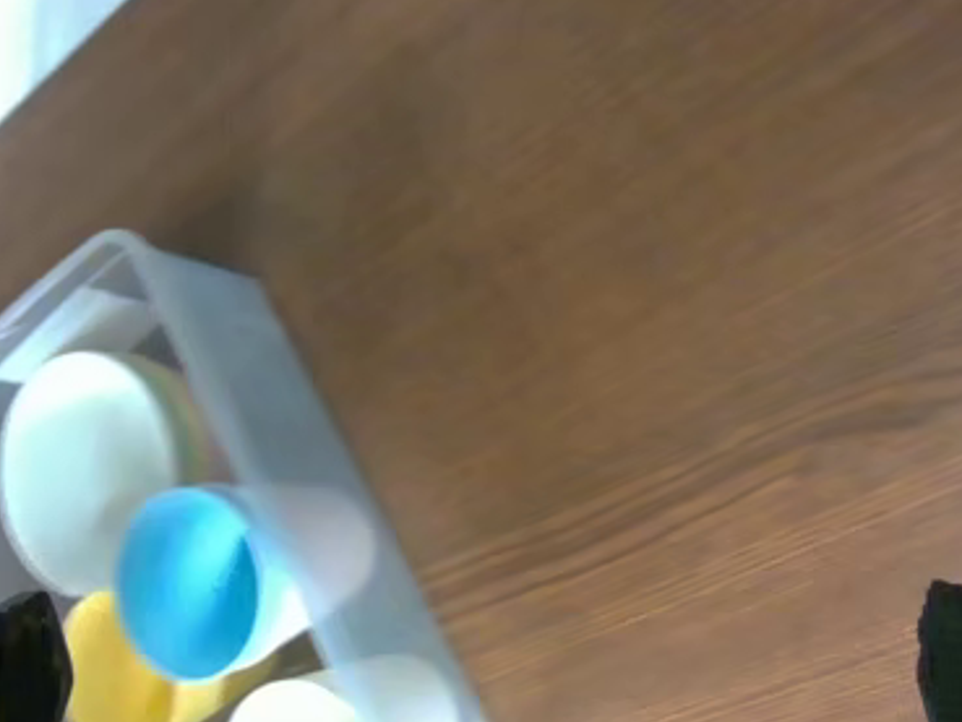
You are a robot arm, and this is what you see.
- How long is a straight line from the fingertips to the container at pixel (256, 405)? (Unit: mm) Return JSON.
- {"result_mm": 303}
